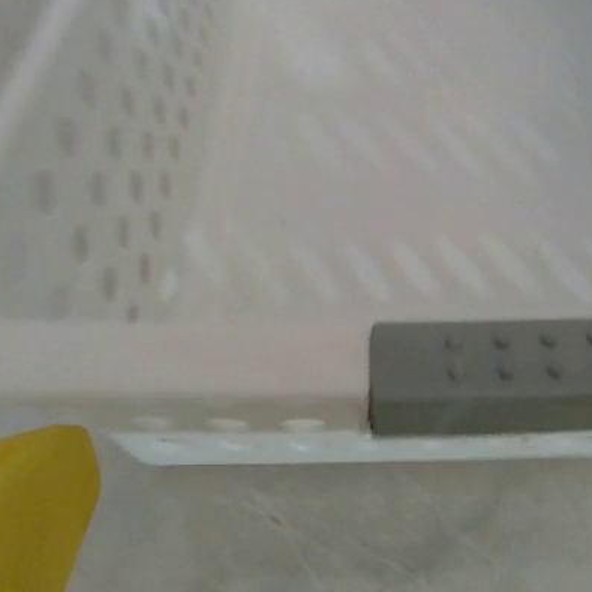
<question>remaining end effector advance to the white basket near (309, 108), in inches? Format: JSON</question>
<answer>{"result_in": 6.2}</answer>
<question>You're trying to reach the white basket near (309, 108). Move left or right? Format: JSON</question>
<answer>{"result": "left"}</answer>
